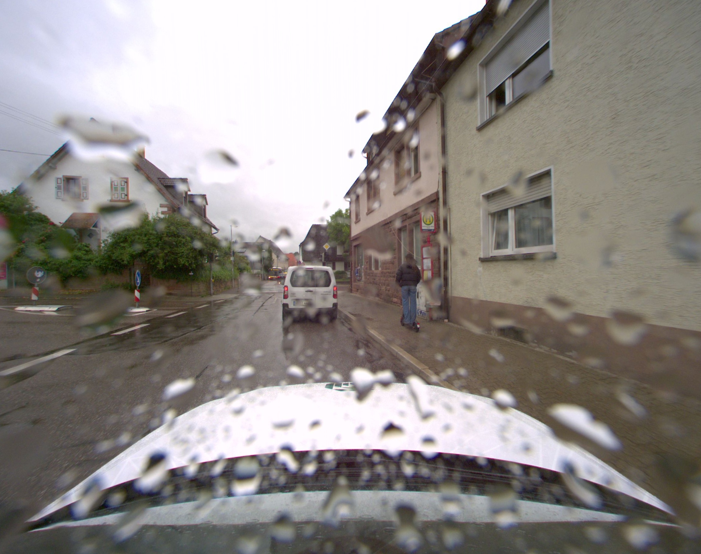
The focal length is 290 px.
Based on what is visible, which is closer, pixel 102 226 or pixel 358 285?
pixel 358 285

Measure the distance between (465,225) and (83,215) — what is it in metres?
23.7

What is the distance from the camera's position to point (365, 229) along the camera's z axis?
1646 centimetres

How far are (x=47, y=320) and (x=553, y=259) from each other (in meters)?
13.9

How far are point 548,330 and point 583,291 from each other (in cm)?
87

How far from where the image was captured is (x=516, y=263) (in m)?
5.52

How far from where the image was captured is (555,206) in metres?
4.73

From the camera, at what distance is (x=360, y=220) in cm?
1738

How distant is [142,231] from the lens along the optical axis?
17.2 m

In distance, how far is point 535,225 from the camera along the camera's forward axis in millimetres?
5697

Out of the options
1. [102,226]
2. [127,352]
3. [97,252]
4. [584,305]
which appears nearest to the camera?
[584,305]

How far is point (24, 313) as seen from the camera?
35.2ft

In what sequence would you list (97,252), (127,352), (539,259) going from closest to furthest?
(539,259)
(127,352)
(97,252)

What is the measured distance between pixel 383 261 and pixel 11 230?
2117 centimetres

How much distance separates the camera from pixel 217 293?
22.8 m

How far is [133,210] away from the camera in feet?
64.8

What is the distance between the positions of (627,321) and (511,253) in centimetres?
240

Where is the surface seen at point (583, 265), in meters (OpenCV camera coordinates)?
(3.40, -0.17, 4.34)

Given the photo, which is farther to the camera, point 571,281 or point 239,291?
point 239,291

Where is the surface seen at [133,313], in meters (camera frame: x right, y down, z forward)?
(-8.80, 1.47, 11.76)

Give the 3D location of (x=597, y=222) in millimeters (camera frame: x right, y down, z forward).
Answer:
(3436, -756, 4124)

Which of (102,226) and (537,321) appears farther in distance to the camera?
(102,226)

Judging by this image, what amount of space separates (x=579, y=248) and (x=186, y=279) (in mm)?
20429
